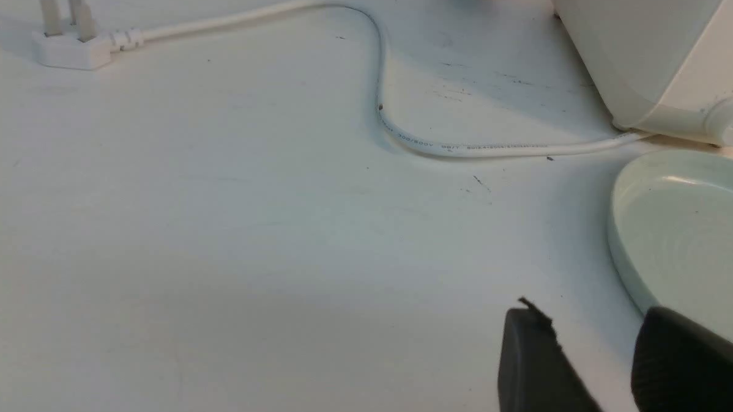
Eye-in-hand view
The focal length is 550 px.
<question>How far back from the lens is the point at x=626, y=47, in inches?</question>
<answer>14.5</answer>
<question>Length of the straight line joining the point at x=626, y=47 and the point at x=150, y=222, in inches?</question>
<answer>12.5</answer>
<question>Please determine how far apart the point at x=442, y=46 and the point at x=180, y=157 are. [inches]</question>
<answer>8.9</answer>
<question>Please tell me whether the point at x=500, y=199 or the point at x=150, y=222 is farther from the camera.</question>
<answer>point at x=500, y=199</answer>
